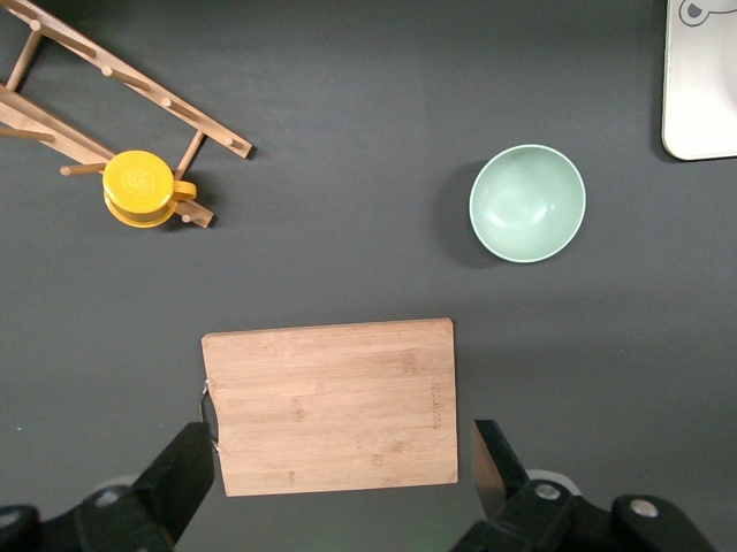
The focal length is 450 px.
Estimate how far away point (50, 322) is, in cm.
59.4
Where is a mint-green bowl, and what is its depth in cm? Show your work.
Pixel: (527, 194)
Opposite edges: (527, 145), (527, 261)
Size in the image = 261 - 145 = 116 px
Real size ≈ 13.5 cm
Depth = focal length · real size / size in the image = 450 · 13.5 / 116 = 52.4 cm
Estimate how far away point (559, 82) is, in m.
0.539
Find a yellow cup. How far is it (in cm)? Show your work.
Pixel: (142, 192)
Opposite edges: (108, 164), (171, 214)
Size in the image = √((171 - 108)² + (214 - 164)²) = 80 px
Real size ≈ 8.5 cm
Depth = focal length · real size / size in the image = 450 · 8.5 / 80 = 47.8 cm
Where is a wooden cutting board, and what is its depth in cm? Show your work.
Pixel: (326, 407)
Opposite edges: (217, 415), (454, 400)
Size in the image = √((454 - 217)² + (415 - 400)²) = 237 px
Real size ≈ 32.3 cm
Depth = focal length · real size / size in the image = 450 · 32.3 / 237 = 61.3 cm
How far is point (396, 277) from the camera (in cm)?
58.4
